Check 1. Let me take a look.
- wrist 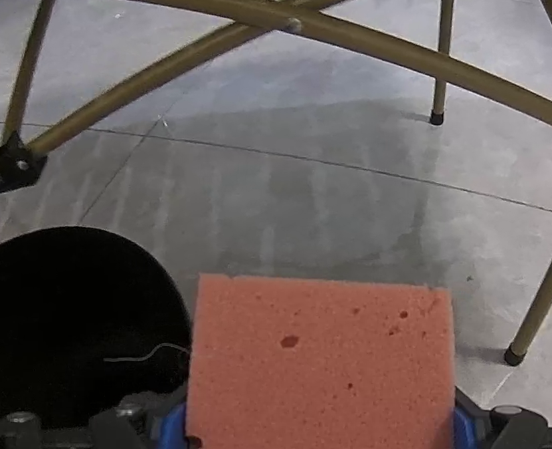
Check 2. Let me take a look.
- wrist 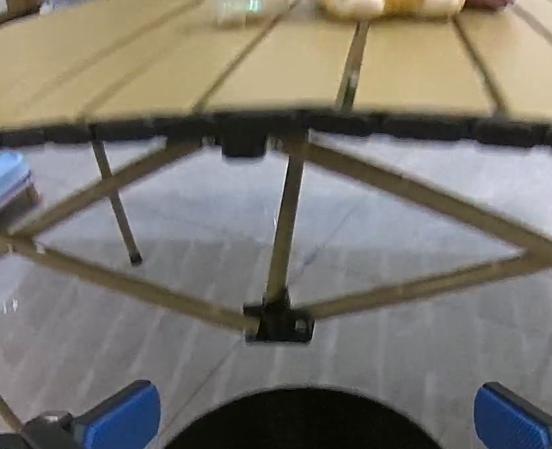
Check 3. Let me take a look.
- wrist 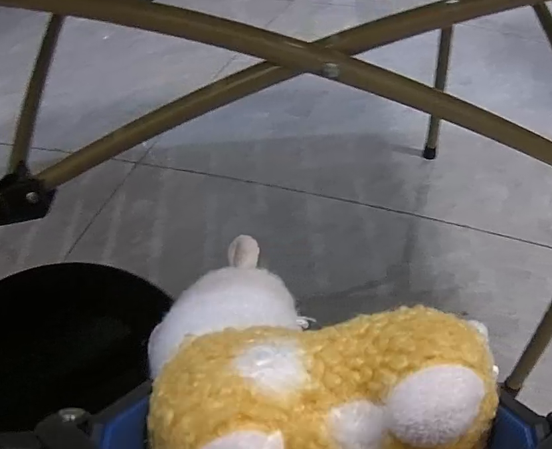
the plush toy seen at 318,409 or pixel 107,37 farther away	pixel 107,37
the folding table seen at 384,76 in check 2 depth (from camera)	20.1 cm
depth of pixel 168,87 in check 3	98.8 cm
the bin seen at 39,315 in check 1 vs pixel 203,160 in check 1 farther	pixel 203,160 in check 1
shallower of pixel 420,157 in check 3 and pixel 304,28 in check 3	pixel 420,157 in check 3
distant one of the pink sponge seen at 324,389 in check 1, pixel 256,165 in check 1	pixel 256,165 in check 1
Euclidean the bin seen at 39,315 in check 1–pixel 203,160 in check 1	44.6 cm
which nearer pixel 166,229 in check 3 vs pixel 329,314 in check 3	pixel 329,314 in check 3
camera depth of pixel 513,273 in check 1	55.6 cm
